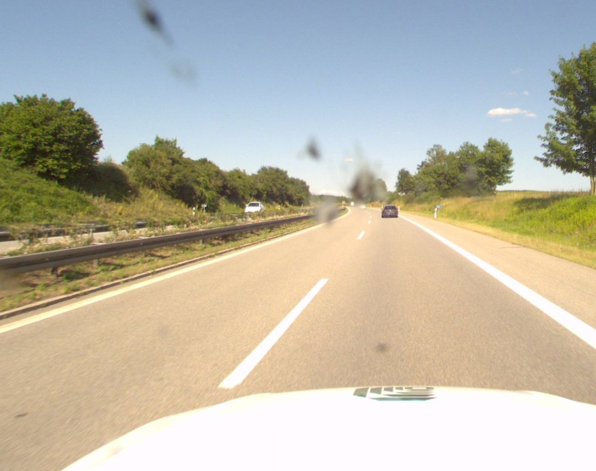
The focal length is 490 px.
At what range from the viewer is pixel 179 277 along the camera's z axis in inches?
467

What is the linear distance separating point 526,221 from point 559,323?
26.9 meters

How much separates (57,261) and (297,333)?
18.9 ft

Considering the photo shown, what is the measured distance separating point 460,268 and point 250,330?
6433mm

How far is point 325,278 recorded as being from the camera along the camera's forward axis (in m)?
10.6

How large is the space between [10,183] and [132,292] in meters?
30.5

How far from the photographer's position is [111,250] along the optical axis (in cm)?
1165

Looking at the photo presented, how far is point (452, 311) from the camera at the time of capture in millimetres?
6872

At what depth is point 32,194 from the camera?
38018 mm

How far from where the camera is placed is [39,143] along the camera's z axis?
4059 centimetres

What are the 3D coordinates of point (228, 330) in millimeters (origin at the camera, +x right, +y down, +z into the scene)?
(-793, 1160, 6522)

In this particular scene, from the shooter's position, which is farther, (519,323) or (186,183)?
(186,183)

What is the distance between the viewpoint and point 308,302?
8066mm

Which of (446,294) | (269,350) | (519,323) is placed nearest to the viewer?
(269,350)

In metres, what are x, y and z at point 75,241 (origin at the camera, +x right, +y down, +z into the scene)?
(-4.73, 0.08, 12.01)

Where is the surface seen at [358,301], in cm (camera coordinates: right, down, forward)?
(103, 104, 797)

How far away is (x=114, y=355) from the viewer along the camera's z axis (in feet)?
19.0

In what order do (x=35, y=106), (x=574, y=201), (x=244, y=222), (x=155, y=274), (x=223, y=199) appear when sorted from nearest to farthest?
1. (x=155, y=274)
2. (x=244, y=222)
3. (x=574, y=201)
4. (x=35, y=106)
5. (x=223, y=199)

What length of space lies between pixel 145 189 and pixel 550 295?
53.6 metres

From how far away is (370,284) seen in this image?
9.66 meters

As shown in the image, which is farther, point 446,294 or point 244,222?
point 244,222

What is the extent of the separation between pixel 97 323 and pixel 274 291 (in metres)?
2.93

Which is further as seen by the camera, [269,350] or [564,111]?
[564,111]
